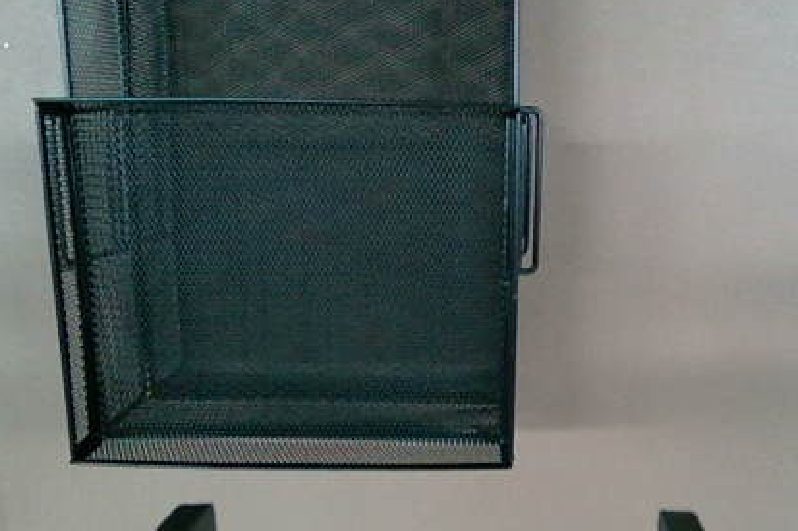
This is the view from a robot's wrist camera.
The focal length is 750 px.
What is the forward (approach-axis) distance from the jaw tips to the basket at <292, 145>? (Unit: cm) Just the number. 37.6
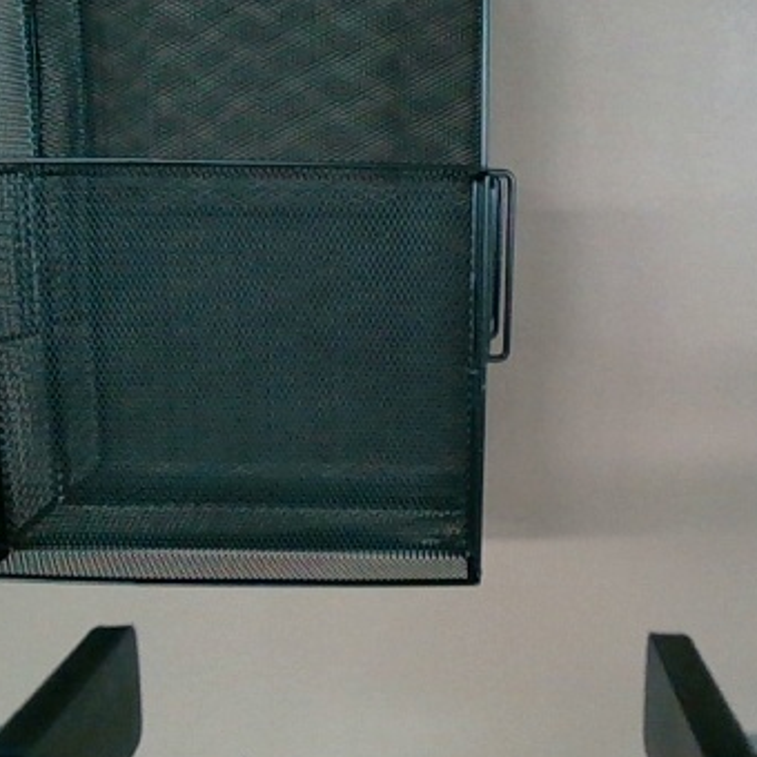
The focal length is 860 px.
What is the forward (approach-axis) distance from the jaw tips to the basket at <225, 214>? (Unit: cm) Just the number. 37.8
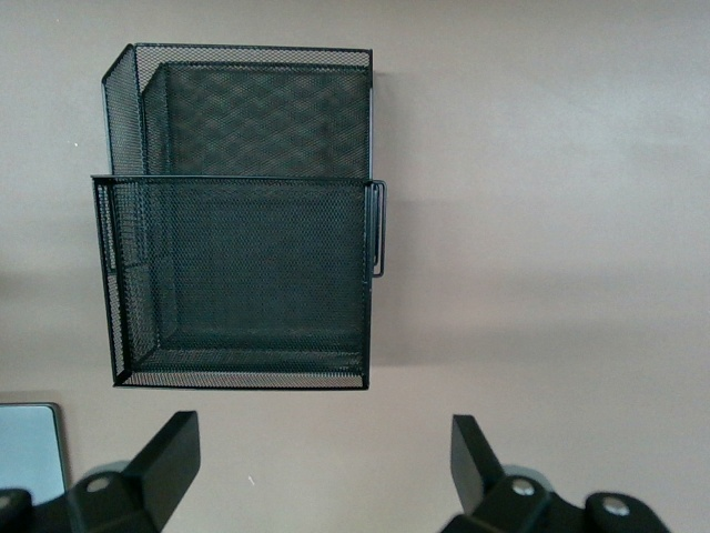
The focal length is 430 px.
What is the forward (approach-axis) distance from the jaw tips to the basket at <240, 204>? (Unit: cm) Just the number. 37.3
